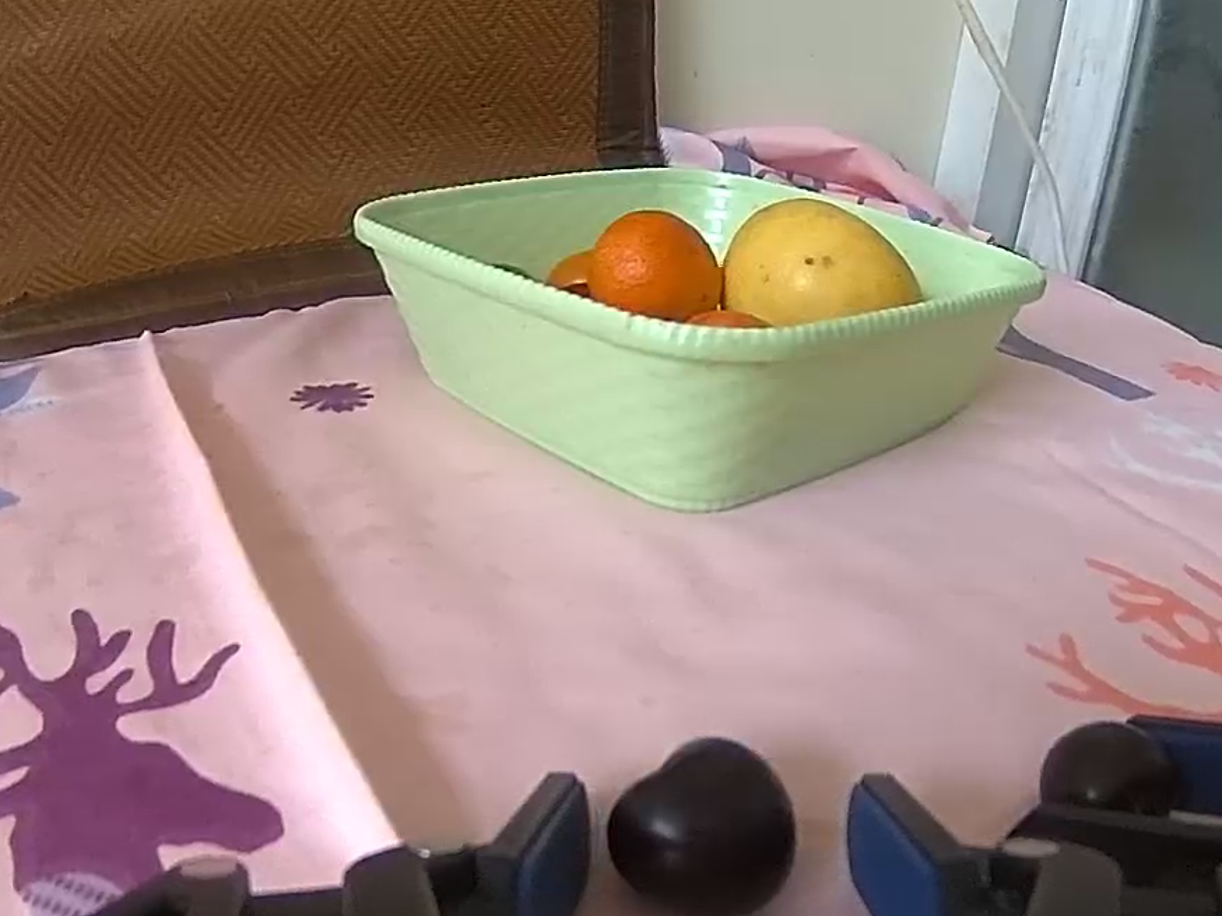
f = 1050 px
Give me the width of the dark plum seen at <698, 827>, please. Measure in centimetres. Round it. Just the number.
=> 3
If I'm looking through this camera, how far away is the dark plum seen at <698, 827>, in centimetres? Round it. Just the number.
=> 14
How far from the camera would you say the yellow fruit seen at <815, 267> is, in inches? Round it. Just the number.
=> 11
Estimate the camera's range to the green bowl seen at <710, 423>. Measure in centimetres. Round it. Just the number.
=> 24
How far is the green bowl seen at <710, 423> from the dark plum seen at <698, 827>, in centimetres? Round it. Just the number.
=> 12
